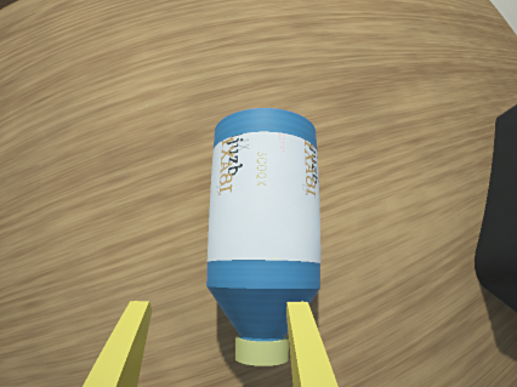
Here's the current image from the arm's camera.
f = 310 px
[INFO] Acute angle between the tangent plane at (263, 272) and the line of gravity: 82 deg
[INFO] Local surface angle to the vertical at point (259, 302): 53 deg
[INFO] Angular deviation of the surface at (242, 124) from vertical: 58 deg
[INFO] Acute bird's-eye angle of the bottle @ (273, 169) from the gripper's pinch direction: 88 deg
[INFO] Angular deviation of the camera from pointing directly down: 18 deg
